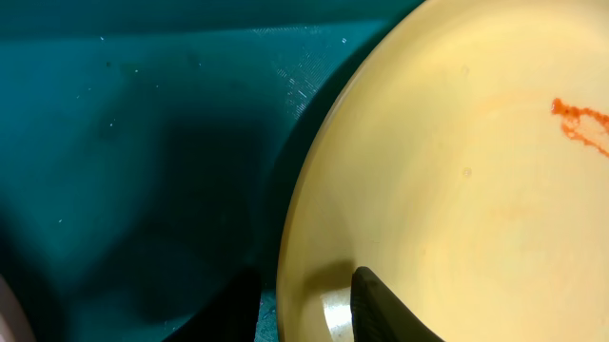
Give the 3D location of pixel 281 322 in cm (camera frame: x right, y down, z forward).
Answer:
(-0.7, 4.6, 9.5)

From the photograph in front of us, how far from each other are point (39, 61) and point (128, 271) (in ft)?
0.200

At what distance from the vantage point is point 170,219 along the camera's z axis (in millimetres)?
90

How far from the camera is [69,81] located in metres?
0.080

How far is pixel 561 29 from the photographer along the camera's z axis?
0.327 feet

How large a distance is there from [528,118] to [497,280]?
6.0 cm

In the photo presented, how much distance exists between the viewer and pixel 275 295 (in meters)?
0.100

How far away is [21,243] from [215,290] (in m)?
0.054

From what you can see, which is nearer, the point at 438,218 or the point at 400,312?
the point at 400,312

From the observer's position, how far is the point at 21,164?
8.1 cm

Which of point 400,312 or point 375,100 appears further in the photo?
point 375,100

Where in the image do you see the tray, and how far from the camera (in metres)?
[143,123], 0.085 metres

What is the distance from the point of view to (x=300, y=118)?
3.69 inches

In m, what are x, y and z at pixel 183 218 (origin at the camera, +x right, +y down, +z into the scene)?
(-0.036, 0.014, 0.091)

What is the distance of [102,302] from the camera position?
3.52 inches

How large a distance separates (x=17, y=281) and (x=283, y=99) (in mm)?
89

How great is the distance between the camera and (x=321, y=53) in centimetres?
9.2
